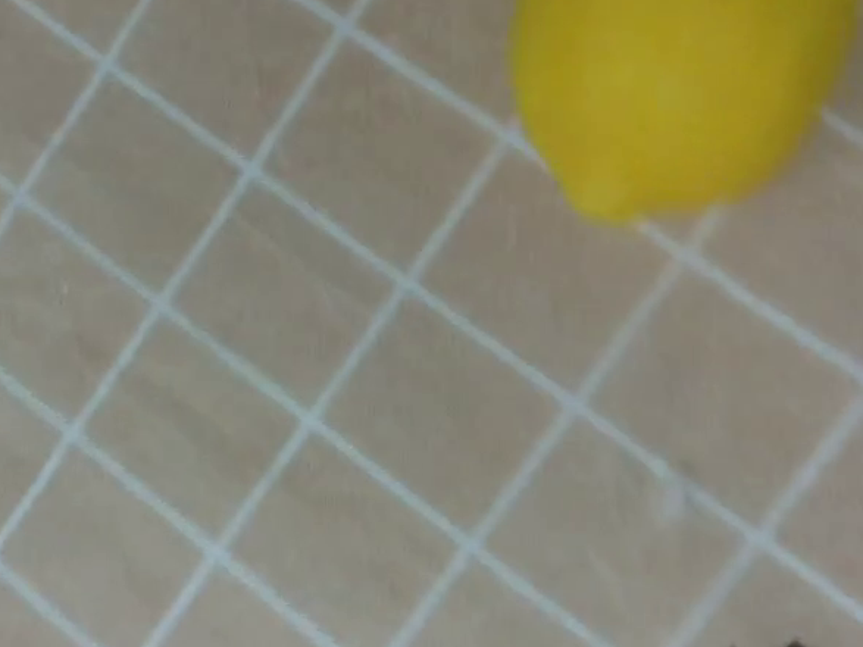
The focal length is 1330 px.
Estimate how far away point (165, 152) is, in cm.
34.3
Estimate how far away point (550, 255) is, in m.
0.313
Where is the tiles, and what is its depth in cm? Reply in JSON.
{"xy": [152, 415], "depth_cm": 34.1}
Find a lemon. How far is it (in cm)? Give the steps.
Position in the image: (682, 46)
Opposite edges: (510, 61), (844, 61)
Span in pixels = 844 - 510 = 334 px
True span ~ 6.4 cm
Distance from the camera = focal length * true span / span in pixels = 1330 * 6.4 / 334 = 25.5 cm
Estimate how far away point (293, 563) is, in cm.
32.9
